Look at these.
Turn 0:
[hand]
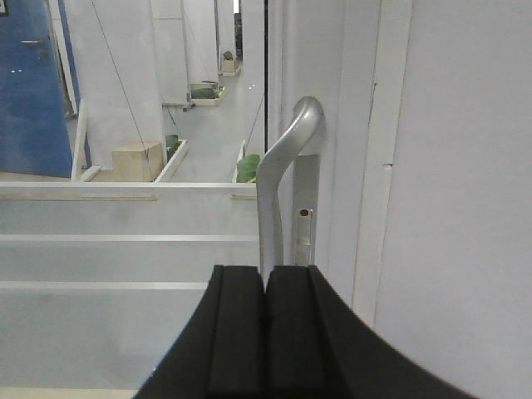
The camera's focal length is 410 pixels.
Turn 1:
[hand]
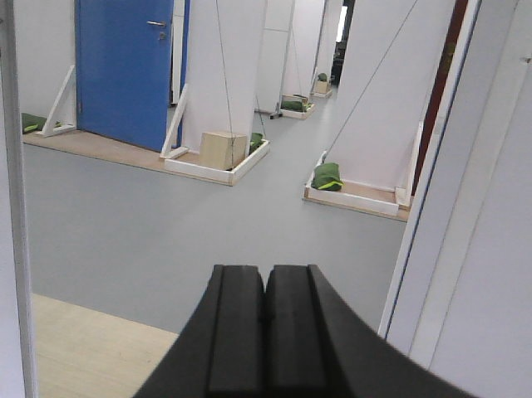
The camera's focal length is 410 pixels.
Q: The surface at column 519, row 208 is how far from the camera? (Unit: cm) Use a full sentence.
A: Looking through the camera, the surface at column 519, row 208 is about 48.1 cm away.
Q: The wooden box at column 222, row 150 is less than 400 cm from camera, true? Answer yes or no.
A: yes
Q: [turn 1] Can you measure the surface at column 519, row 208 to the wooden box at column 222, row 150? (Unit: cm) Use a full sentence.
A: The straight-line distance between the surface at column 519, row 208 and the wooden box at column 222, row 150 is 255.6 cm.
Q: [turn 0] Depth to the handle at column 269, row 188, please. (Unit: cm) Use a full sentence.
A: The image puts the handle at column 269, row 188 at a depth of 37.4 cm.
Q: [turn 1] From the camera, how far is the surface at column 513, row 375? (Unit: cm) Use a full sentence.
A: The image puts the surface at column 513, row 375 at a depth of 53.8 cm.
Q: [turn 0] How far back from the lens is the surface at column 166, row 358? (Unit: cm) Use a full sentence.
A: Along the camera's viewing axis, the surface at column 166, row 358 is 8.0 cm out.
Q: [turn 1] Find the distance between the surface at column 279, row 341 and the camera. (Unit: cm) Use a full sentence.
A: The distance between the lens and the surface at column 279, row 341 is 8.3 cm.
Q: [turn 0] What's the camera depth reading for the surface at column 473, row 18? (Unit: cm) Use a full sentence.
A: Relative to the camera, the surface at column 473, row 18 sits at a depth of 38.6 cm.
